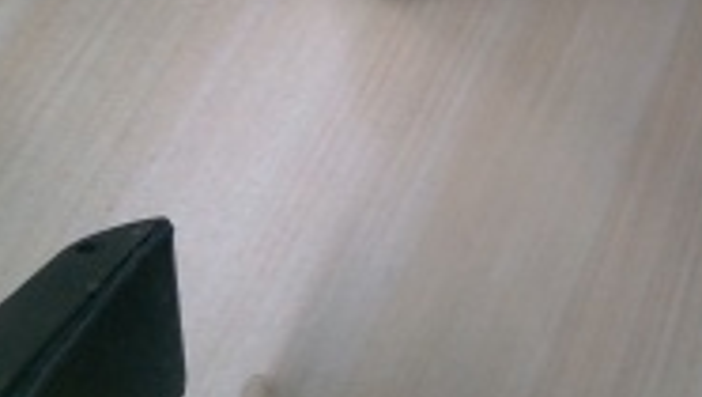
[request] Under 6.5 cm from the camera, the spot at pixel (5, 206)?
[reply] No
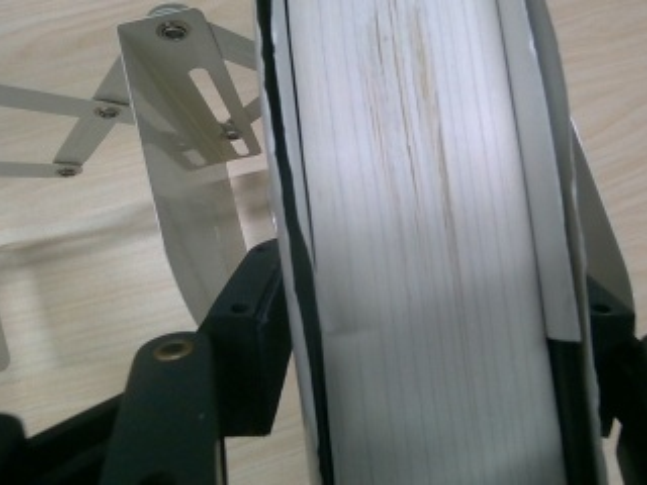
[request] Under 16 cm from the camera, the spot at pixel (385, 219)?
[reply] Yes
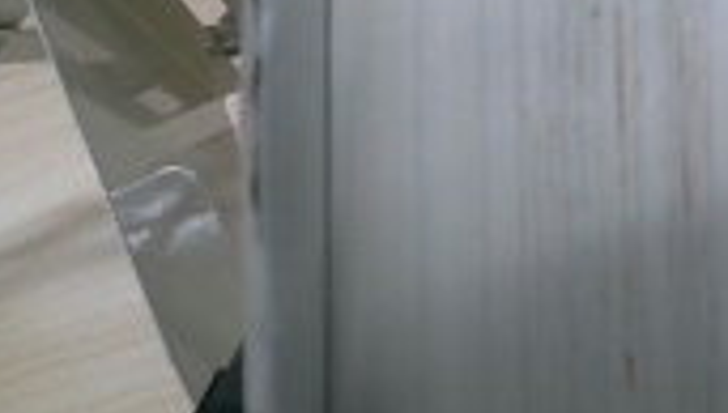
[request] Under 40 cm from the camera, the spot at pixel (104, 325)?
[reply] Yes
